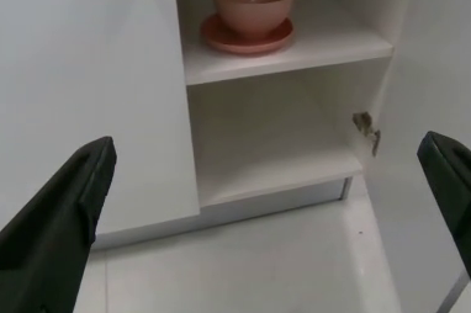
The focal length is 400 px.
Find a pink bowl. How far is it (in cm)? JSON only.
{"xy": [252, 11], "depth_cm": 65.3}
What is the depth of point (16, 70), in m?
0.54
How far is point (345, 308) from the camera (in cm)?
77.0
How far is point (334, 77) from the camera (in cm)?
90.2
